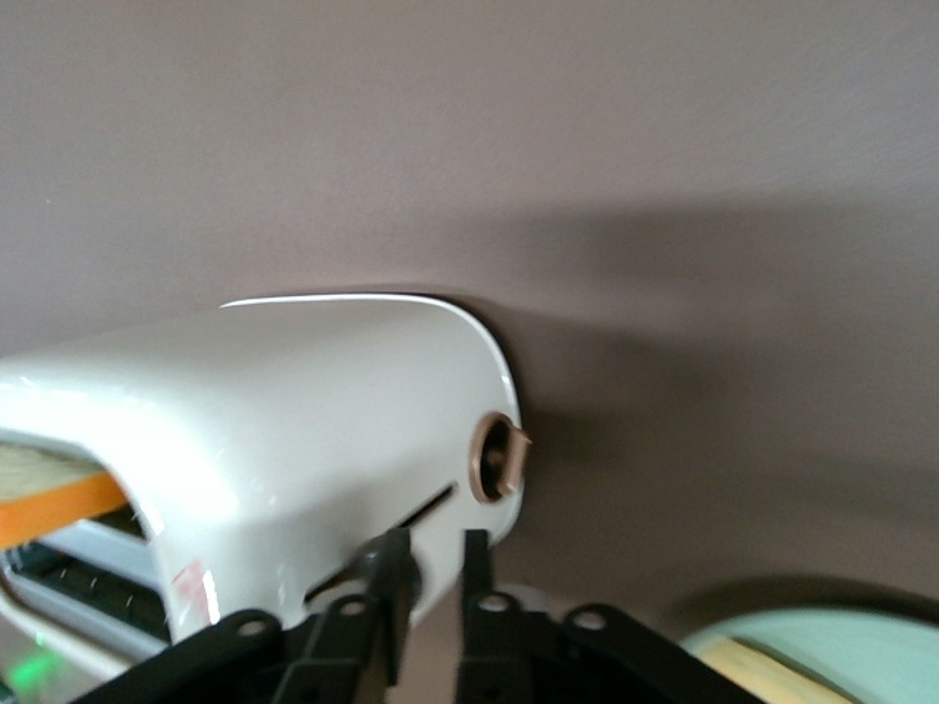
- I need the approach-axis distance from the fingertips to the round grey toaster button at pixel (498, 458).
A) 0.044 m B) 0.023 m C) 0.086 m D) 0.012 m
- C)
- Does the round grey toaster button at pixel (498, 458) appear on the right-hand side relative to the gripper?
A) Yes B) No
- A)
